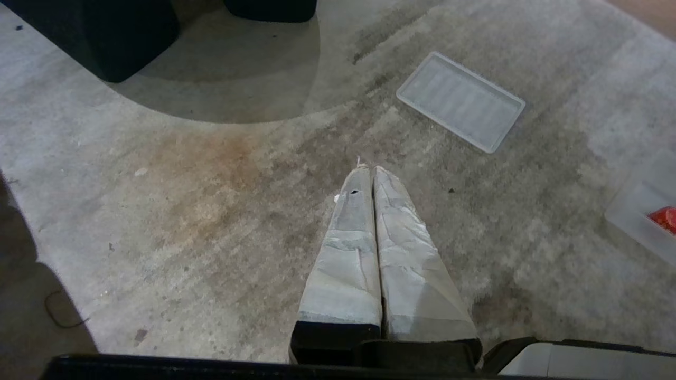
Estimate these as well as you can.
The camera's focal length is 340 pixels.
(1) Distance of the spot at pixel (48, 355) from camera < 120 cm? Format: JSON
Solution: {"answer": true}
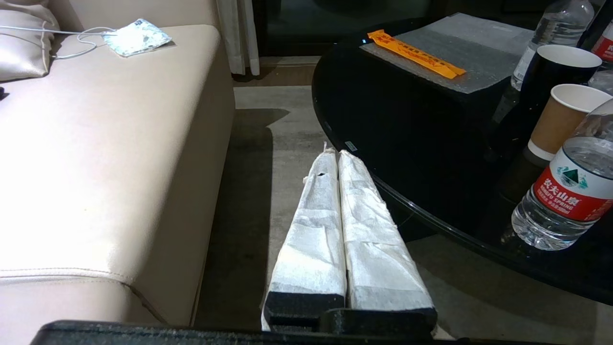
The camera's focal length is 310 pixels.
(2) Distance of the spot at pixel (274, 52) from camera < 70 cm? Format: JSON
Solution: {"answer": false}
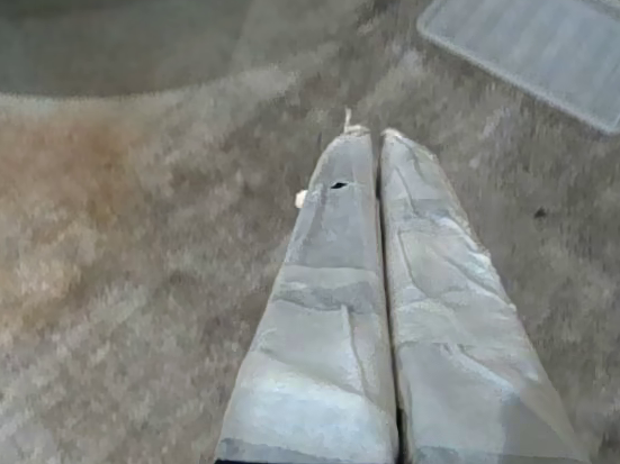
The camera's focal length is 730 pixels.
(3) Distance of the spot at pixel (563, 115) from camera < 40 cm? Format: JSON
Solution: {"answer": false}
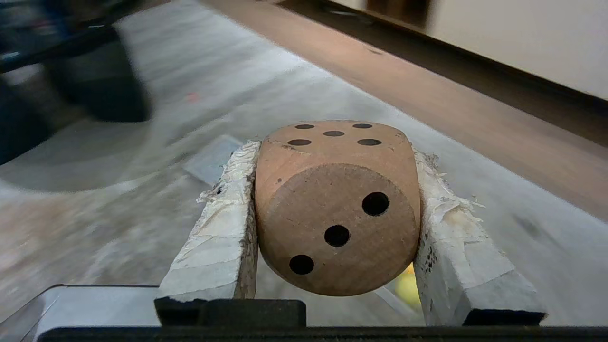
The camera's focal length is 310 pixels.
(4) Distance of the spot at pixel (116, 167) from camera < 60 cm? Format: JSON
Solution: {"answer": false}
